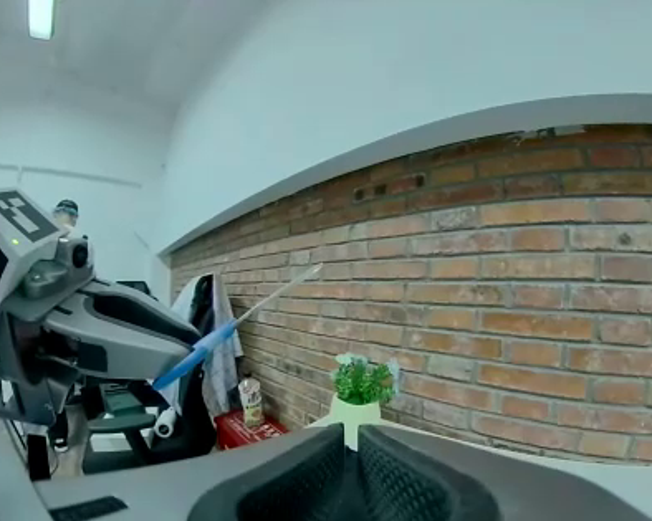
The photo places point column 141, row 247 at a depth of 2292 mm.
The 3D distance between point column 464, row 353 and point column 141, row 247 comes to 2864 mm.
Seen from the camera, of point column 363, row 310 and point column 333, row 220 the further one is point column 333, row 220.
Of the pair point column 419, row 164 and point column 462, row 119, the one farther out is point column 419, row 164.
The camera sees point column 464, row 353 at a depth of 492 mm.
